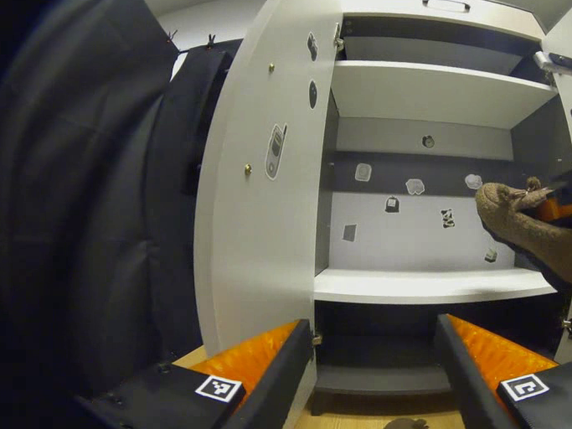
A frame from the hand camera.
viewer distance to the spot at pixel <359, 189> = 651 millimeters
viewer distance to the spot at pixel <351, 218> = 660 millimeters
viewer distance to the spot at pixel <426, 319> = 559 millimeters
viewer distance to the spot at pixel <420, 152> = 597 millimeters
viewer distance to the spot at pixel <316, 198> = 387 millimeters
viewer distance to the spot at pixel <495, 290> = 306 millimeters
